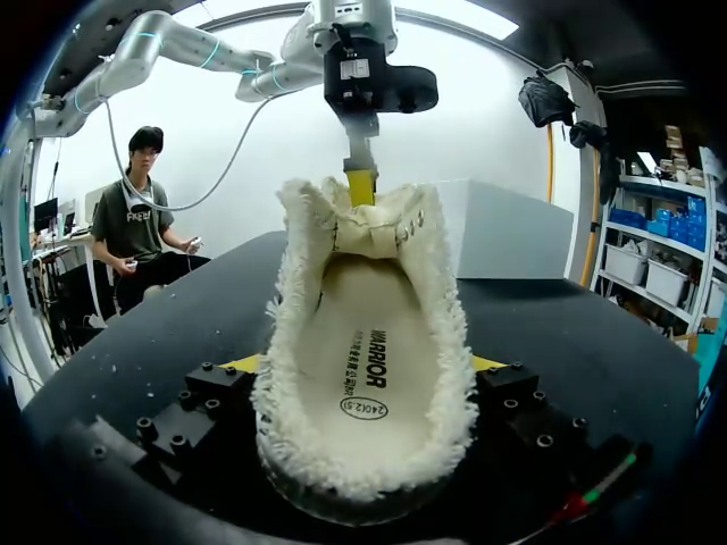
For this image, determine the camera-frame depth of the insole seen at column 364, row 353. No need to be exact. approx. 12 centimeters
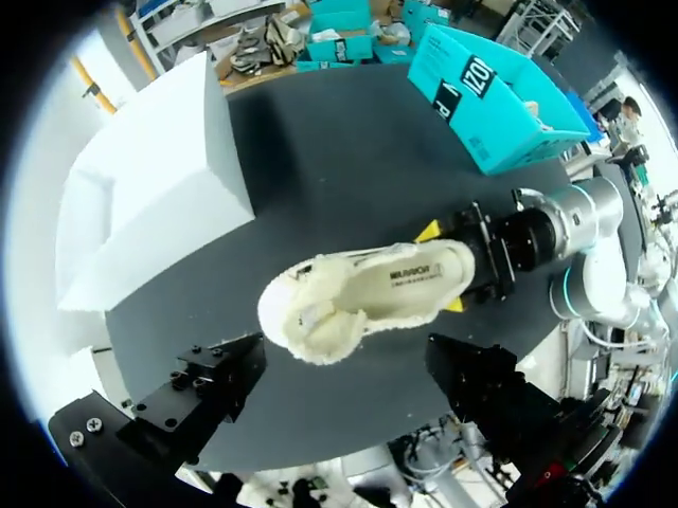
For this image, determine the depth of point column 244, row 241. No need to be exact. approx. 28 centimeters
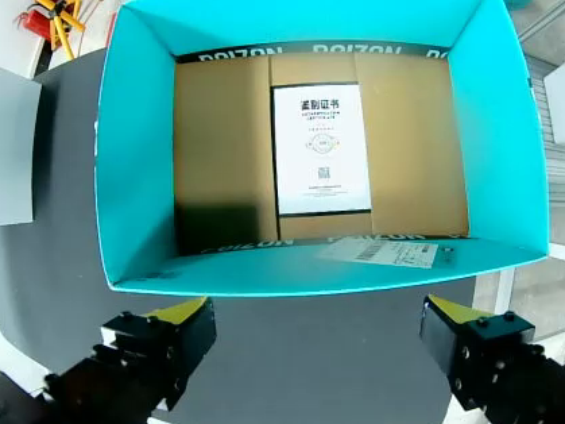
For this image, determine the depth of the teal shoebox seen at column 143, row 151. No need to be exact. approx. 29 centimeters
